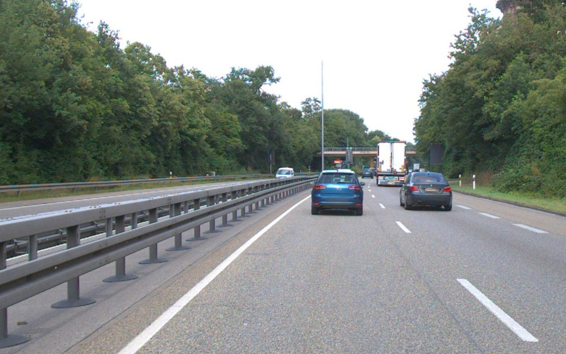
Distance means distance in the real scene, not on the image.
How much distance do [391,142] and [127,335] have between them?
201 feet

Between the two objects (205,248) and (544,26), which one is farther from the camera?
(544,26)

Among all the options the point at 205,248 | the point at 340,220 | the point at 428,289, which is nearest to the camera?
the point at 428,289

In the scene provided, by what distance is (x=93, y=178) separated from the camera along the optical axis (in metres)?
57.4

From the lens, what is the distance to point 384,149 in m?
67.5

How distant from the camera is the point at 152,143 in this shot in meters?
77.6

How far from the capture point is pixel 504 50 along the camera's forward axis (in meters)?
56.0

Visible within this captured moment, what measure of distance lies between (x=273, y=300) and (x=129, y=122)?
196 ft

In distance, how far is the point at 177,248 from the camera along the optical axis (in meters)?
14.9

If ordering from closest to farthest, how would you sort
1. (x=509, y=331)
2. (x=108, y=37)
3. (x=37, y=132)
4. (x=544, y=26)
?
(x=509, y=331) < (x=37, y=132) < (x=544, y=26) < (x=108, y=37)

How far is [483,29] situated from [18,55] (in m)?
33.8

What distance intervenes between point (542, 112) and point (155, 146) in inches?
1673

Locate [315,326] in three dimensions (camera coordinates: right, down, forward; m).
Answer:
(0.32, 1.40, 7.43)

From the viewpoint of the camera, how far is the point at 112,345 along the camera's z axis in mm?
6689

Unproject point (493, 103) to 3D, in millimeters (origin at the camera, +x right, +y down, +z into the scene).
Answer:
(15266, -5085, 54028)

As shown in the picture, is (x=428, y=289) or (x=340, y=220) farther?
(x=340, y=220)

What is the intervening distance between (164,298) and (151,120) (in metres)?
59.9

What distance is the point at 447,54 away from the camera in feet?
213

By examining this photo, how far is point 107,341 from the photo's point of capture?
6.91 m

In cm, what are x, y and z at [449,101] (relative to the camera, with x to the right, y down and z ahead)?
(1404, -604, 6296)

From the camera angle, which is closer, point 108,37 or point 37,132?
point 37,132

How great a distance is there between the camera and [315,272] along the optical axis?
37.1 ft

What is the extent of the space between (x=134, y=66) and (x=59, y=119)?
2936cm
